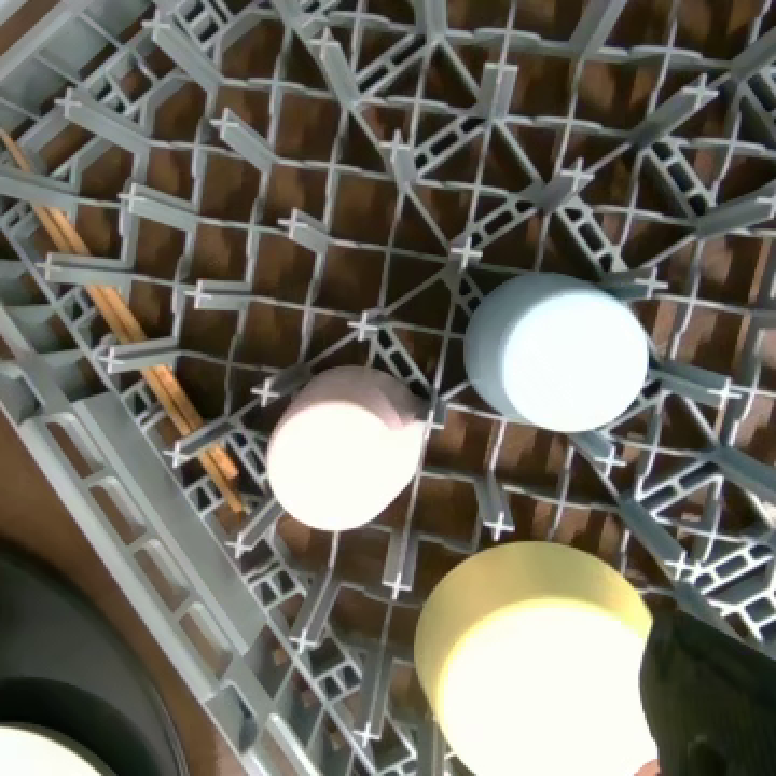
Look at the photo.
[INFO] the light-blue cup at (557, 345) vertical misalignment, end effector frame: Down 1.1 inches.
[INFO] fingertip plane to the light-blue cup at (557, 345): 7.3 inches.
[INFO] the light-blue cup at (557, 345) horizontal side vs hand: Right.
